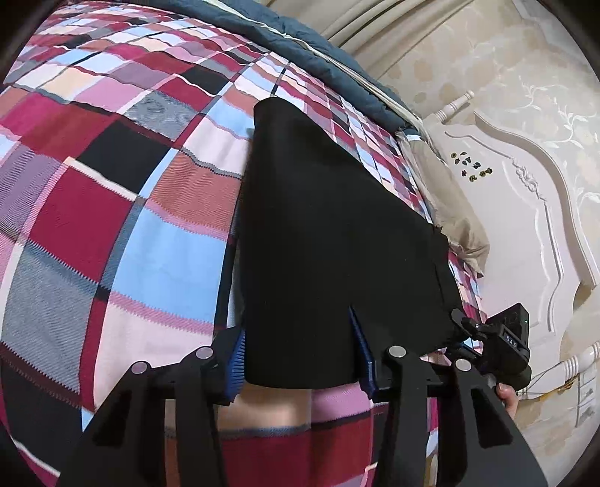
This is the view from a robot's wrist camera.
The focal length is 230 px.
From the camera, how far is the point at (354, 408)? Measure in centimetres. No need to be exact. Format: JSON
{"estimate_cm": 15}
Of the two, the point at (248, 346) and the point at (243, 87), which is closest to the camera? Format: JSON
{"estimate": "point at (248, 346)"}
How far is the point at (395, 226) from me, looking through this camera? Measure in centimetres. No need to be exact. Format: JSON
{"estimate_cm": 18}
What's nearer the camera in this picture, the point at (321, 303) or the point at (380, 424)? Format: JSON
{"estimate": "point at (321, 303)"}
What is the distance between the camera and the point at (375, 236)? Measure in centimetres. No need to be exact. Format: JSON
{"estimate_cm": 15}
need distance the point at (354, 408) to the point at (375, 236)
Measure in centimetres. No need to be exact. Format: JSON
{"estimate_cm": 14}
